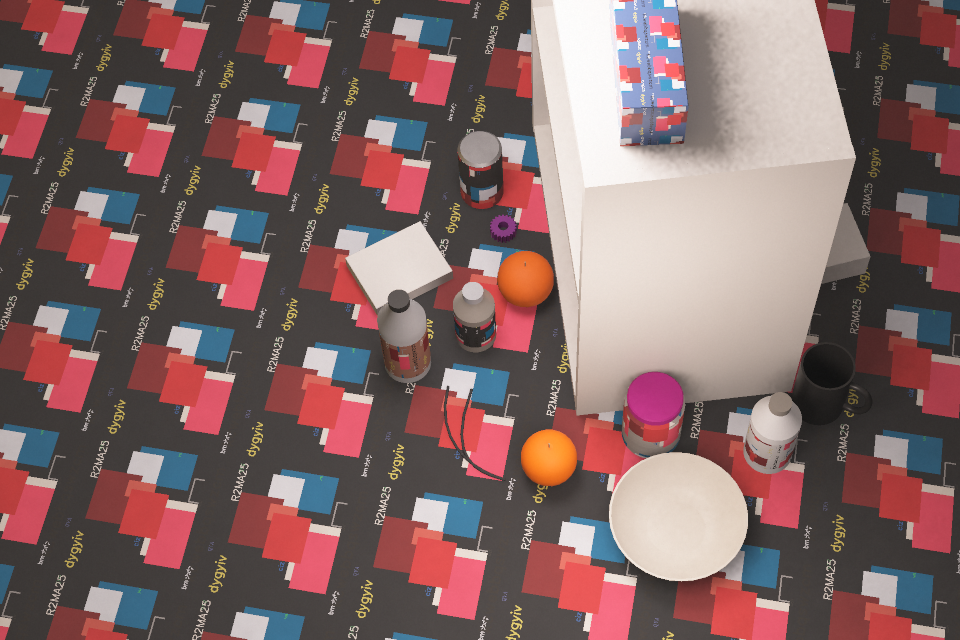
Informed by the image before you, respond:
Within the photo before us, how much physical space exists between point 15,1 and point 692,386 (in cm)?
132.0

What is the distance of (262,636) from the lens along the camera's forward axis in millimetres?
2346

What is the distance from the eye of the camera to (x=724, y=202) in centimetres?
203.1

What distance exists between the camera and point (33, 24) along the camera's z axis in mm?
2869

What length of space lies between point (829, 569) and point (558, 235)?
2.102 feet

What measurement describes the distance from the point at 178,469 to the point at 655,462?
67.6 centimetres

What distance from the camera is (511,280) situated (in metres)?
2.523

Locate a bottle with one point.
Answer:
[474,318]

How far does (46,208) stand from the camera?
2692 mm

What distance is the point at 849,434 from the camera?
2.462m

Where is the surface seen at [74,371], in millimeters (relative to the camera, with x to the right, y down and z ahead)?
(-596, 76, 2552)

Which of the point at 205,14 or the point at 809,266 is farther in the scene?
the point at 205,14

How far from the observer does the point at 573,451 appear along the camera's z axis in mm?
2402

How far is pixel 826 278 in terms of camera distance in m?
2.570

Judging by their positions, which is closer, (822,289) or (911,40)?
(822,289)

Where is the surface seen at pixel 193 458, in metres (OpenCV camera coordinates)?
(-0.409, 0.198, 2.477)

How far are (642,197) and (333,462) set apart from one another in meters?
0.701

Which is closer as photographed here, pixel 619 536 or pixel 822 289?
pixel 619 536
